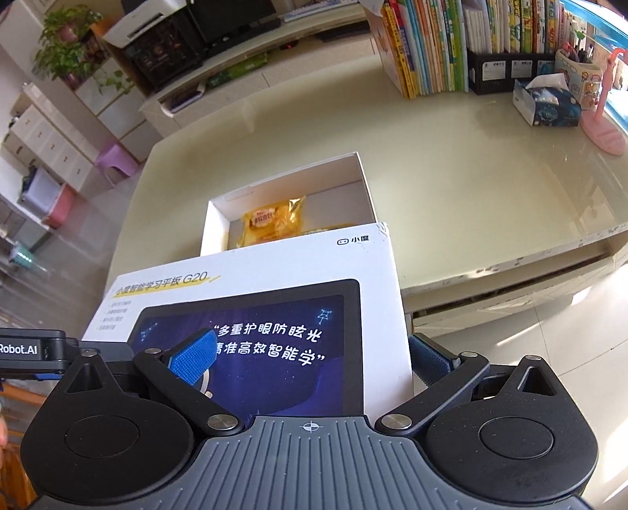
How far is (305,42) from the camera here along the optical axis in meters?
1.23

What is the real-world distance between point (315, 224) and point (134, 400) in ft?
1.27

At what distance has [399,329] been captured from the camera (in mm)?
114

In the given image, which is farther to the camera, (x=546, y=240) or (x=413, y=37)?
(x=413, y=37)

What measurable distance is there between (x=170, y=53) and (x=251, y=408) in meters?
1.76

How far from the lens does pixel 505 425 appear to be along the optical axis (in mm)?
49

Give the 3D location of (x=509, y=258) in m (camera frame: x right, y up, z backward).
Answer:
(0.255, 0.013, -0.315)

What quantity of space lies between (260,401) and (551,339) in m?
0.88

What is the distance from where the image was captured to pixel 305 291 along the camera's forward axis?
0.14 metres

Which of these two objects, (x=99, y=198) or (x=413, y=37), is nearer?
(x=413, y=37)

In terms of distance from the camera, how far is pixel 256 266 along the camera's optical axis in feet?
0.54

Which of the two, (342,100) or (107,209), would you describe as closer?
(342,100)

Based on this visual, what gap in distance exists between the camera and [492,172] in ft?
1.23

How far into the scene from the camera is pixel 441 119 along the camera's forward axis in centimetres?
45.5

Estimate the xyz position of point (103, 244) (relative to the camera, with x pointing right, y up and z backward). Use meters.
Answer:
(-1.287, 0.151, -1.499)

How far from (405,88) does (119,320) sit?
60.5cm

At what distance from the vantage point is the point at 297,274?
15.0 centimetres
